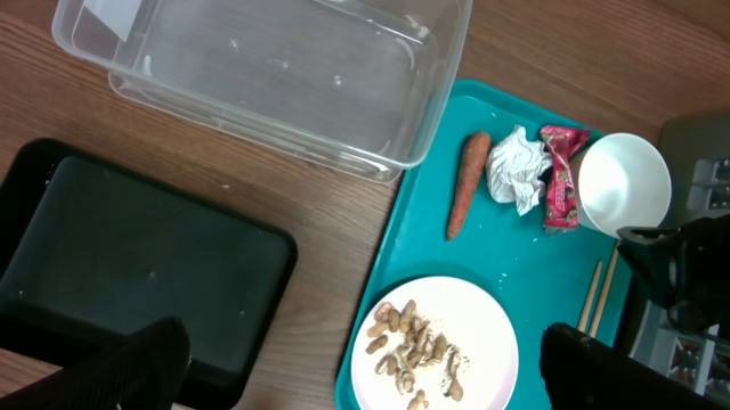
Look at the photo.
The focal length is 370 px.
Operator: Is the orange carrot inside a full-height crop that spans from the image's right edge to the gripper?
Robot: yes
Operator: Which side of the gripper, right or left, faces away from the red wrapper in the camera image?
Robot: left
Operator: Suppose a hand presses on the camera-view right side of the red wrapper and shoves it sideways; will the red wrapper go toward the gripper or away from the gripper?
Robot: toward the gripper
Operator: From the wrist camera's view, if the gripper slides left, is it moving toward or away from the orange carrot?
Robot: away from
